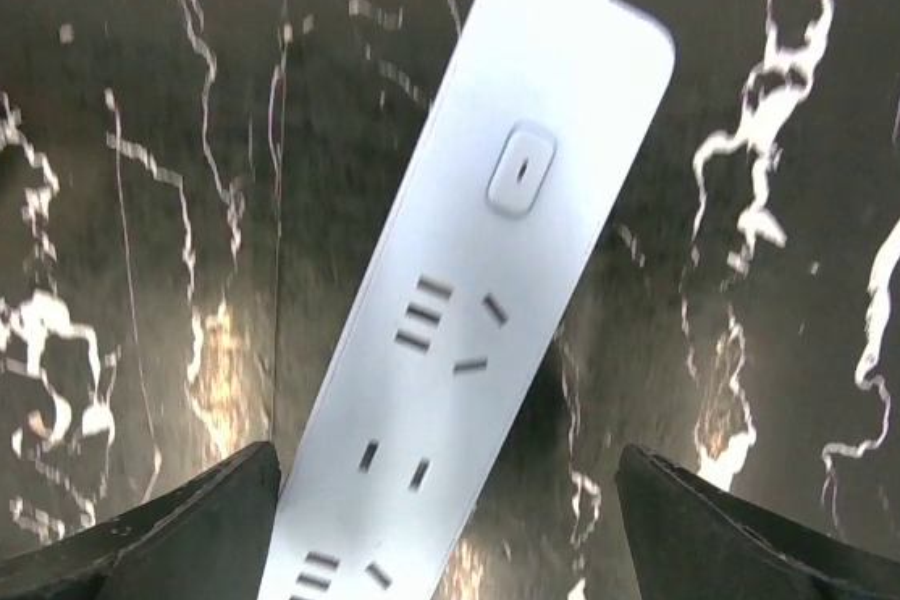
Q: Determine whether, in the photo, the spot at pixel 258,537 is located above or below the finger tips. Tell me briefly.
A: In the photo, the spot at pixel 258,537 is below the finger tips.
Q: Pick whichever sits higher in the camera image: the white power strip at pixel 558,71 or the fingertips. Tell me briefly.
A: The white power strip at pixel 558,71 is higher in the camera image.
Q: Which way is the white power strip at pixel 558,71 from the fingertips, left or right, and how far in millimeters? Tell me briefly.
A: That's 20 mm right.
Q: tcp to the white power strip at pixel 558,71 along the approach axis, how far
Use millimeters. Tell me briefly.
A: The white power strip at pixel 558,71: 33 mm.
